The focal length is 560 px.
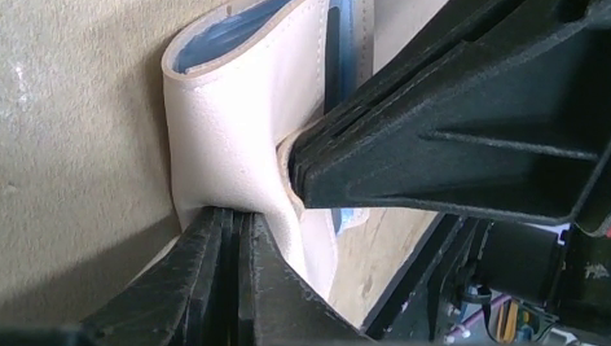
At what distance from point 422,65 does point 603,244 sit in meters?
0.352

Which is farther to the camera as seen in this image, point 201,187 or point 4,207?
point 201,187

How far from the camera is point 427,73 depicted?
15.1 centimetres

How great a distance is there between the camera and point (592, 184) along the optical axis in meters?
0.166

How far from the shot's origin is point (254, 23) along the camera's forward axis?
140 mm

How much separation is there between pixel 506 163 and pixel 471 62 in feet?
0.129

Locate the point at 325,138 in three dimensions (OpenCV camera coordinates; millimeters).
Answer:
(5, -10, 161)

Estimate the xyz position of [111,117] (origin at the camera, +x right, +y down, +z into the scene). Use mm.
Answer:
(-42, -12, 118)

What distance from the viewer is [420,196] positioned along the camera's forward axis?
0.170 m

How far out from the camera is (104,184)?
0.121 meters

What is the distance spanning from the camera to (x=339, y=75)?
182 mm

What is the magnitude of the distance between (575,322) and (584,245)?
0.059 meters

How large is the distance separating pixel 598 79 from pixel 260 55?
92mm

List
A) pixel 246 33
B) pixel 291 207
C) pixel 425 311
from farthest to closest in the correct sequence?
pixel 425 311 → pixel 291 207 → pixel 246 33

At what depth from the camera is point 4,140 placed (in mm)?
97

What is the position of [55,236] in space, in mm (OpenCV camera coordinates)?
(-52, 13, 113)

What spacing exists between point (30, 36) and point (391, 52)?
17.9 cm

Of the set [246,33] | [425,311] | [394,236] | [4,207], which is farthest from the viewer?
[425,311]

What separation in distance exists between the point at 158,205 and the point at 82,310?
0.099ft

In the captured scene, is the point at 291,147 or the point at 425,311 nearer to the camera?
the point at 291,147

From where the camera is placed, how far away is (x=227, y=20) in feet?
0.448

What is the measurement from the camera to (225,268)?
121 mm

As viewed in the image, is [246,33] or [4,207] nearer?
[4,207]
